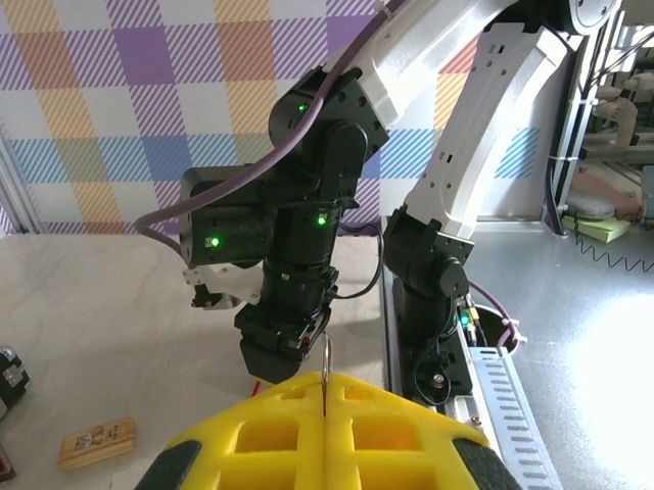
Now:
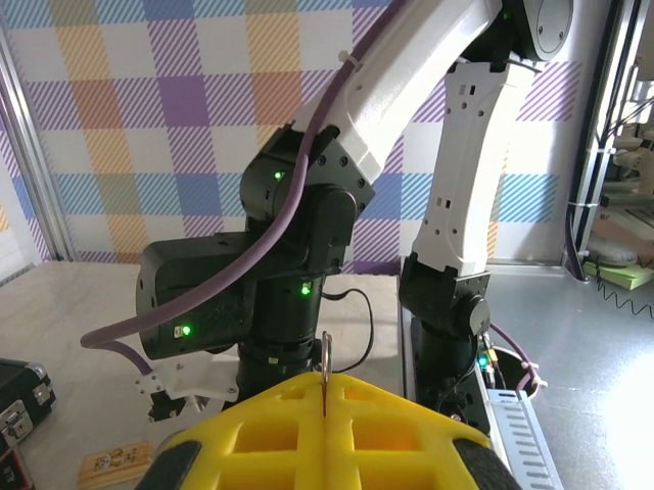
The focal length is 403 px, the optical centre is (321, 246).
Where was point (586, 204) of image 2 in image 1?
[566, 158]
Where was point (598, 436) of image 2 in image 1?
[574, 388]
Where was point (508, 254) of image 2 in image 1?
[489, 211]
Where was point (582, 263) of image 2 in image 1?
[561, 218]
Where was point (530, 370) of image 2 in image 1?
[511, 326]
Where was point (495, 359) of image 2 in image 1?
[476, 318]
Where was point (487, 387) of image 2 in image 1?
[469, 345]
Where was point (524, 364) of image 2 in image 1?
[505, 321]
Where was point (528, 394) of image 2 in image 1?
[509, 350]
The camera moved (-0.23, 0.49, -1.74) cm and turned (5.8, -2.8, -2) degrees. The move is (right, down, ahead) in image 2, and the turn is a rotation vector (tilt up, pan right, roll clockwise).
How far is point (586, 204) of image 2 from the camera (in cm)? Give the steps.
Match in image 1: (566, 158)
Lens distortion: small
With the camera's turn undone = (566, 158) rotated by (-5.8, 2.8, 2) degrees = (592, 207)
Shift in x = 592 - 586 = 6 px, too small to triangulate
Depth by eye: about 65.5 cm
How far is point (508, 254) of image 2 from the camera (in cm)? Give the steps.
Match in image 1: (489, 211)
Lens distortion: small
With the camera's turn undone = (489, 211) rotated by (-5.8, 2.8, 2) degrees = (513, 258)
Shift in x = 513 - 508 = 5 px, too small to triangulate
Depth by eye: about 74.1 cm
